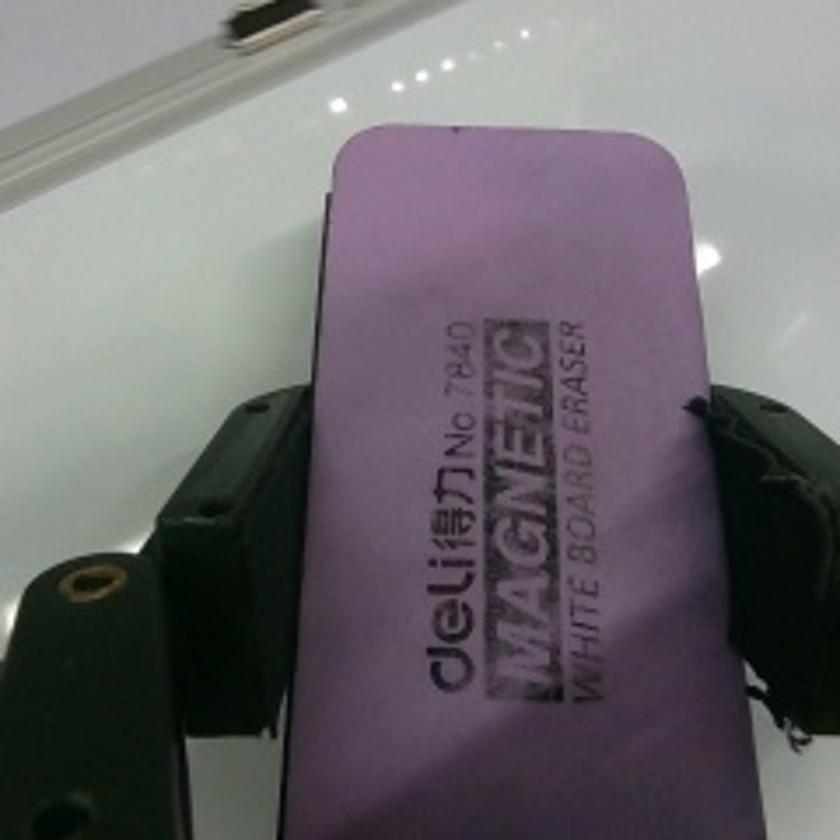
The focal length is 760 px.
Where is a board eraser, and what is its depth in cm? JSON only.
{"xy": [519, 708], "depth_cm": 7.3}
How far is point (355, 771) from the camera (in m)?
0.07
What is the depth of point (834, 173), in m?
0.14
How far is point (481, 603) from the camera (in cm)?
7.7
